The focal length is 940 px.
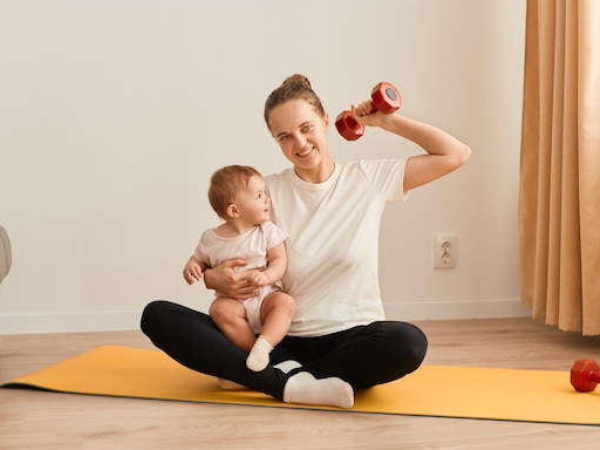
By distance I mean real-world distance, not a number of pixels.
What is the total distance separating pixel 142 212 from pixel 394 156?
94 centimetres

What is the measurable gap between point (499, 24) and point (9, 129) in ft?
5.98

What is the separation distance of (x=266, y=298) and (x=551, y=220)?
4.02 feet

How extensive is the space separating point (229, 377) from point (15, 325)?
134 centimetres

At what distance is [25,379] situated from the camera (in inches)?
95.5

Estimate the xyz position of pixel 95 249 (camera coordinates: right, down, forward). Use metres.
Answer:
(-0.72, 0.08, 3.30)

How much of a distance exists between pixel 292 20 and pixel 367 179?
1246mm

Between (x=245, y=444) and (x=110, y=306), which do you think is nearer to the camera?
(x=245, y=444)

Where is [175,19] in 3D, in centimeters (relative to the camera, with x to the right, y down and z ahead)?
(-44, -73, 331)

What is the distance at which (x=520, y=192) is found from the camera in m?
3.36

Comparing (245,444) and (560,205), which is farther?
(560,205)

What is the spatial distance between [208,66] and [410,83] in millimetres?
756

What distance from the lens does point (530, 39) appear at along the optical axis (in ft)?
11.0

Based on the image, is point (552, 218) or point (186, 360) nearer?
point (186, 360)

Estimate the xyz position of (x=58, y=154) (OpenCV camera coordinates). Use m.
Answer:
(-0.84, -0.25, 3.26)

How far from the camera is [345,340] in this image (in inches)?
87.2

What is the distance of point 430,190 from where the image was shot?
352cm

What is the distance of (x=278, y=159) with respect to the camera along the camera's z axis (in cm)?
339

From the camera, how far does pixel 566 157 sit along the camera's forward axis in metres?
2.95

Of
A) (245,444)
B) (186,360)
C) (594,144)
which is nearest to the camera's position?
(245,444)

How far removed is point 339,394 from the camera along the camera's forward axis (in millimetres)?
2093

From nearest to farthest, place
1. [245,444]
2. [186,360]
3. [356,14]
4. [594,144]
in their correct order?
[245,444], [186,360], [594,144], [356,14]

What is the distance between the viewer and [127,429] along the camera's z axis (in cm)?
199
